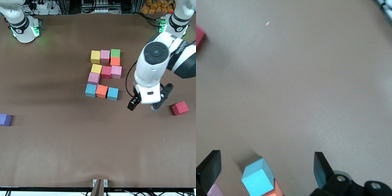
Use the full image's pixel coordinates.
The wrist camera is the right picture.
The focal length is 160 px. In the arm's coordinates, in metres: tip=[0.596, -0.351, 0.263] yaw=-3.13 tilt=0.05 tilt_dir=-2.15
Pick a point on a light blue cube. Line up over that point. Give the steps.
Light blue cube: pixel (257, 178)
Where the gripper would land: (271, 118)
Gap right in the picture ~ -0.036 m
Gap up in the picture ~ -0.133 m
Picture right, in the arm's axes = (cos(yaw), sin(yaw)) = (cos(-3.13), sin(-3.13)) = (-1.000, -0.012)
Picture up, in the arm's axes = (-sin(yaw), cos(yaw)) = (0.012, -1.000)
Move = gap right * picture right + gap up * picture up = -0.036 * (-1.000, -0.012) + (-0.133) * (0.012, -1.000) = (0.034, 0.133) m
New position = tip + move = (0.596, -0.351) + (0.034, 0.133) = (0.630, -0.218) m
Length of the move = sqrt(0.034**2 + 0.133**2) = 0.137 m
Lined up already (within 0.02 m)? 0.137 >= 0.02, so no
